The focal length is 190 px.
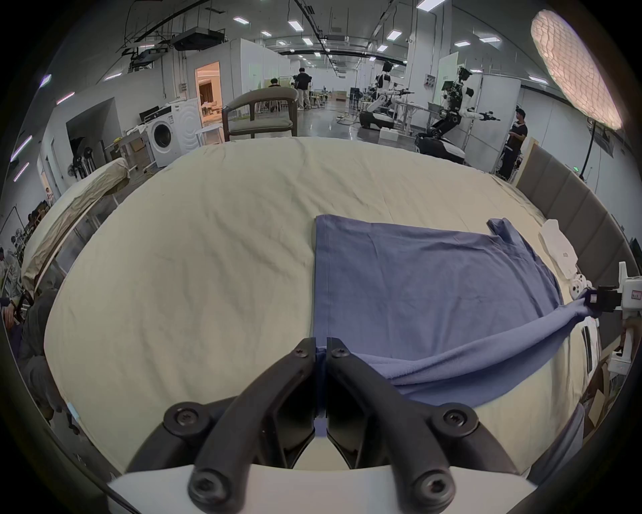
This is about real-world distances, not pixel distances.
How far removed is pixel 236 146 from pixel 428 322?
0.94m

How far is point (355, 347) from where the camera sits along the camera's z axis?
7.89 inches

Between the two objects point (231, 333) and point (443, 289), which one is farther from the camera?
point (443, 289)

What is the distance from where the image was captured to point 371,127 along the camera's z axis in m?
3.13

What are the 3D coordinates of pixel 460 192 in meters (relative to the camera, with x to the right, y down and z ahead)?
(0.468, -0.217, 0.503)

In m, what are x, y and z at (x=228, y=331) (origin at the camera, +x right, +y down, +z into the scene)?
(-0.115, 0.091, 0.206)

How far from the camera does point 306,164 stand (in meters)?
0.53

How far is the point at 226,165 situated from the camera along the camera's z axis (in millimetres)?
544

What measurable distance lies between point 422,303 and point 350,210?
0.738 feet

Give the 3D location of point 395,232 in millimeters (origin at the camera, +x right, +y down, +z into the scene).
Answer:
(138, -47, 335)

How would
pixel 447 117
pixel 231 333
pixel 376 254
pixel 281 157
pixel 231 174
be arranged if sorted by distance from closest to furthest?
pixel 231 333 → pixel 376 254 → pixel 231 174 → pixel 281 157 → pixel 447 117

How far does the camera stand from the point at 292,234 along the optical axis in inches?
12.61

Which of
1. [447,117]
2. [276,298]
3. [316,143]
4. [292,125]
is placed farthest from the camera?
[447,117]

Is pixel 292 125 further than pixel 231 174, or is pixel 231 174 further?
pixel 292 125

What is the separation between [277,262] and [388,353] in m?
0.20

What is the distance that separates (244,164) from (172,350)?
565 millimetres

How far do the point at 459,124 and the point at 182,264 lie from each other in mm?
4304

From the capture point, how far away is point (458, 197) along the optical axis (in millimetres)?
477

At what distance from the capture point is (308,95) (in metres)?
5.05

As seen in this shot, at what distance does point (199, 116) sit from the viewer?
183.1 centimetres

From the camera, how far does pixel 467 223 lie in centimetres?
38.5

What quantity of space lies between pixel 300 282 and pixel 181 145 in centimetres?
273.4

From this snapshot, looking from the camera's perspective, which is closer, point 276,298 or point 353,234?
point 276,298
